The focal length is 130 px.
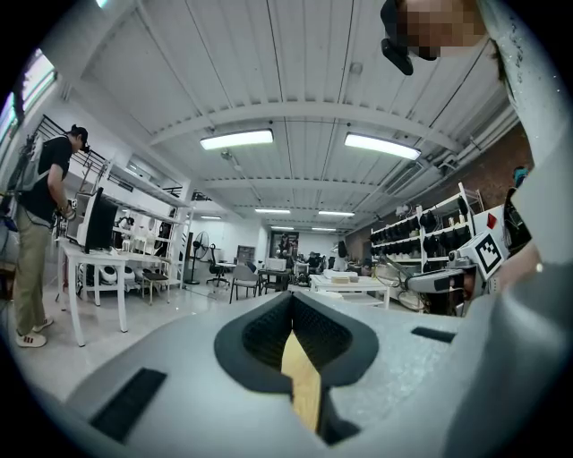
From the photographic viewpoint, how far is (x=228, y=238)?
4.644m

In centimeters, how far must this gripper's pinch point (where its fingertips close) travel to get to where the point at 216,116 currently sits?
236.0

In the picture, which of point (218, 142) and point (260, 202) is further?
point (260, 202)

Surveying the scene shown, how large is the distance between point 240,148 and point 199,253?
276.2 centimetres

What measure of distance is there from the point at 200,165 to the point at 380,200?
500.4cm

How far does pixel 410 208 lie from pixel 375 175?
106.2 cm

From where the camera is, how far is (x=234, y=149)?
2.321m

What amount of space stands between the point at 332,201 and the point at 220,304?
13.202ft

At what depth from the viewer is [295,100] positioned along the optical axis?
4.444 ft

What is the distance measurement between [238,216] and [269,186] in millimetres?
1907

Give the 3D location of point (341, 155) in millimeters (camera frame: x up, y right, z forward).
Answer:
(1315, 972, 2252)

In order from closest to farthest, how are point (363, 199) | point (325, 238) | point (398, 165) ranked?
point (398, 165) → point (363, 199) → point (325, 238)

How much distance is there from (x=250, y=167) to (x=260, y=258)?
9.790 feet

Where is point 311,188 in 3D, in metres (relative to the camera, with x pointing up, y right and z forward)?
(0.933, 0.545, 3.254)

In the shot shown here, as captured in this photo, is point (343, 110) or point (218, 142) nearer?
point (343, 110)

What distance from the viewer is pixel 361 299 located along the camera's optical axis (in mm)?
1249

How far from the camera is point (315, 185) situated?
10.509 ft

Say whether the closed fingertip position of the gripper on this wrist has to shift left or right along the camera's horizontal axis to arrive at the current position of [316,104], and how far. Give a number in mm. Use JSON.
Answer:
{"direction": "right", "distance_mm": 337}

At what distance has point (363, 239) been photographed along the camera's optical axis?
4.344 metres

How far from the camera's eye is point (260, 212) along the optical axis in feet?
15.273

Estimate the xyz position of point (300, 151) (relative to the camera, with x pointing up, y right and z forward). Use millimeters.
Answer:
(1374, 208, 2308)

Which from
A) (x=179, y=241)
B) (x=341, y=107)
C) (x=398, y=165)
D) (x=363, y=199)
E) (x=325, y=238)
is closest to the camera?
(x=341, y=107)

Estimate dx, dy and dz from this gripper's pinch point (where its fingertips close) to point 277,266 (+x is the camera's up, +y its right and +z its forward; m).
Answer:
(-0.814, -0.265, 2.722)

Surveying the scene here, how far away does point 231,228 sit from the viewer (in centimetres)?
465.8

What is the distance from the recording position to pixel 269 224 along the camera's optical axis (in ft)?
15.595

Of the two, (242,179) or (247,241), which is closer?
(242,179)

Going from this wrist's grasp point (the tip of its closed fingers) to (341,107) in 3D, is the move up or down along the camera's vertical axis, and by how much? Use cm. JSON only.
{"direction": "up", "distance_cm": 155.0}
